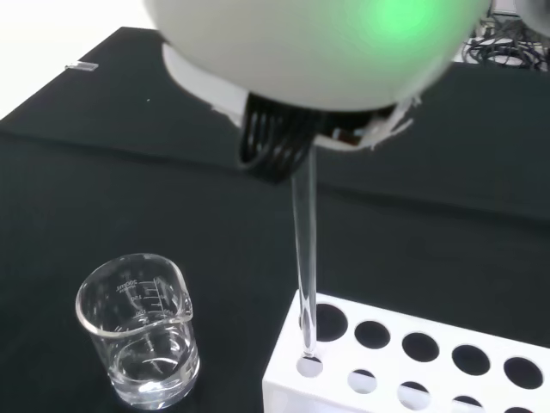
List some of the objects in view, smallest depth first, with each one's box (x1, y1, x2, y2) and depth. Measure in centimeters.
white test tube rack: [263, 293, 550, 413]; 31.7 cm
glass beaker: [76, 254, 199, 410]; 39.6 cm

